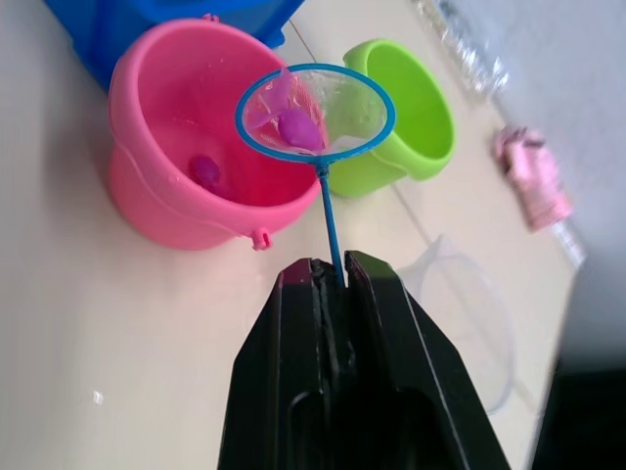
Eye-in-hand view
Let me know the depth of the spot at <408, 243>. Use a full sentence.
The distance between the camera and the spot at <408, 243> comes out to 41.0 cm.
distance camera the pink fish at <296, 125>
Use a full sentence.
In camera coordinates, the pink fish at <296, 125> has a depth of 18.1 cm.
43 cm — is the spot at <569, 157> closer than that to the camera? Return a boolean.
False
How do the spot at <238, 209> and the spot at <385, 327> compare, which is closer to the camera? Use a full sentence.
Between the spot at <238, 209> and the spot at <385, 327>, the one more in the foreground is the spot at <385, 327>.
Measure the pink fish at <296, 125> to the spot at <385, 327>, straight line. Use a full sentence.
The distance from the pink fish at <296, 125> to the spot at <385, 327> is 13.7 cm.
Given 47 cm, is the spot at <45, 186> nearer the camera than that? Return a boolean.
True
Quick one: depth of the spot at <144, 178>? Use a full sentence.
Seen from the camera, the spot at <144, 178> lies at a depth of 17.5 cm.
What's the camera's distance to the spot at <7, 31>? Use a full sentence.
The distance from the camera to the spot at <7, 31> is 23.9 cm.
